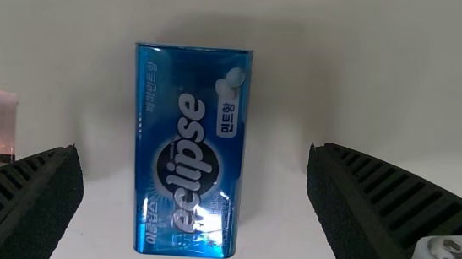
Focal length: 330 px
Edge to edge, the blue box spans 4 centimeters.
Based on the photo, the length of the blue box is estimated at 7 centimeters.
